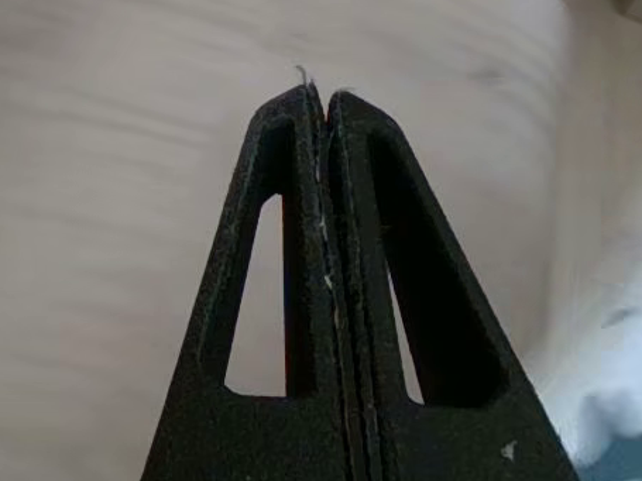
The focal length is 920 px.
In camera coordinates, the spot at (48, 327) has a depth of 25.9 cm.
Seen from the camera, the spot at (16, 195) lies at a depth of 27.7 cm.
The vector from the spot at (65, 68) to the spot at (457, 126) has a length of 14.1 cm.
